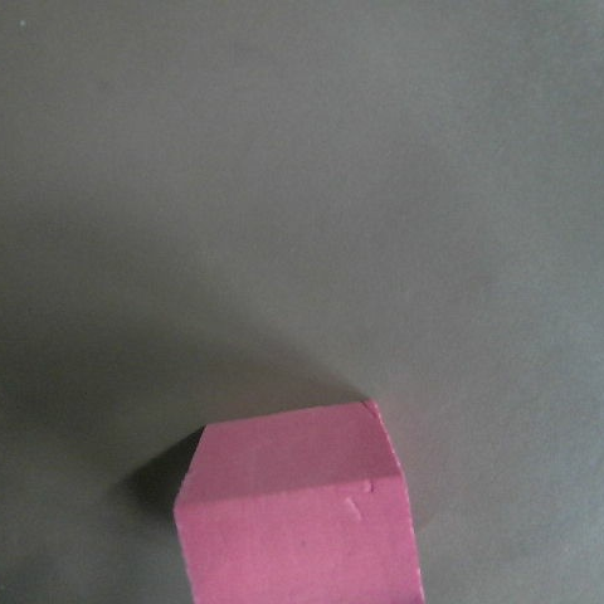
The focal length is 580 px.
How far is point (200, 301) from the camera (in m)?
0.205
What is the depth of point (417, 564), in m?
0.152
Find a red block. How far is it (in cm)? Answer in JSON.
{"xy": [291, 512], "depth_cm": 15.1}
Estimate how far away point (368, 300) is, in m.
0.203
